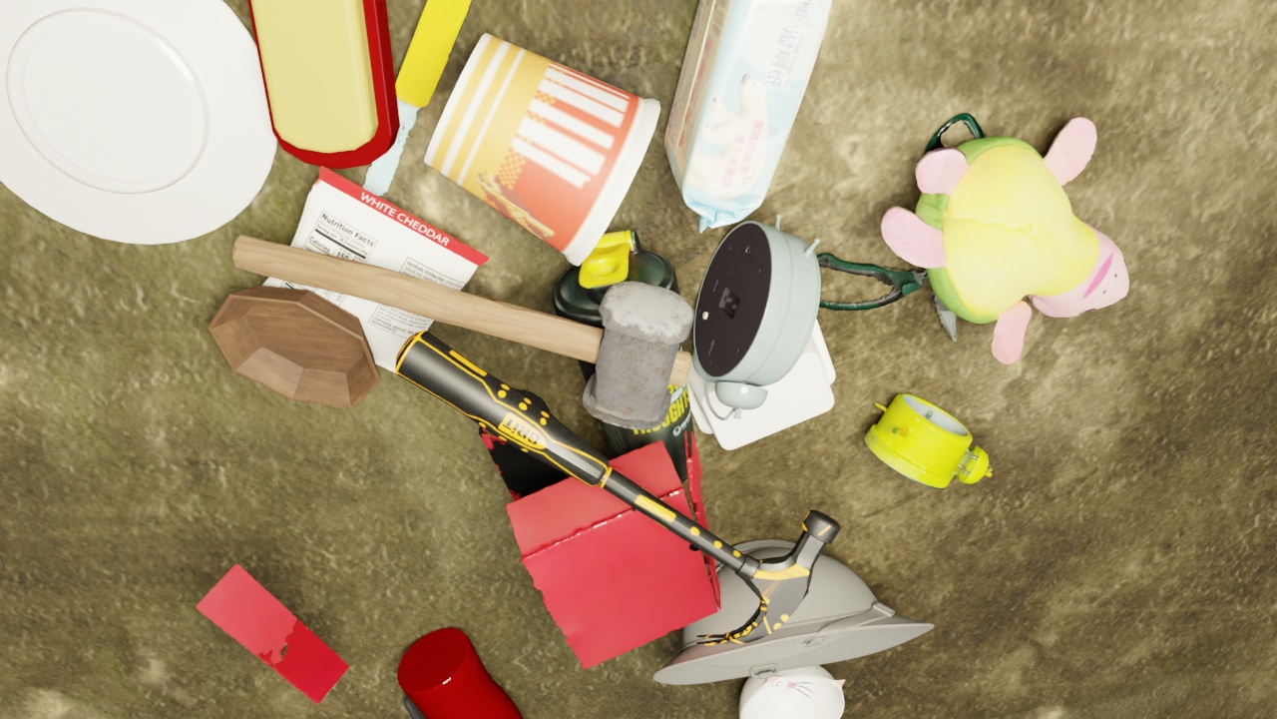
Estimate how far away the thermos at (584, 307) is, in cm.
73.0
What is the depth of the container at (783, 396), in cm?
78.0
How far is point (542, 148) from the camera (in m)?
0.557
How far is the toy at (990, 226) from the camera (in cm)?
70.0
